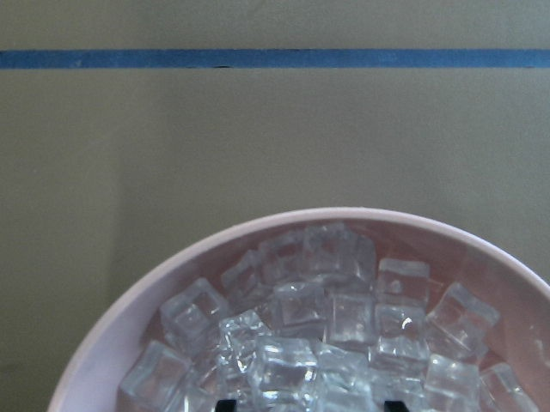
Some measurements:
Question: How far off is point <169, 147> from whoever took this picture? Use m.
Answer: approx. 0.220 metres

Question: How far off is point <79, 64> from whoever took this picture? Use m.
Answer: approx. 0.216 metres

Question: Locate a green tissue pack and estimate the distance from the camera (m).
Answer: I can't answer that: there isn't a green tissue pack in the photo.

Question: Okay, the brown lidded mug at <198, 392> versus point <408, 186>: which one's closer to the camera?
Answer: I don't see any brown lidded mug in this image.

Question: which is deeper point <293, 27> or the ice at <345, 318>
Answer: point <293, 27>

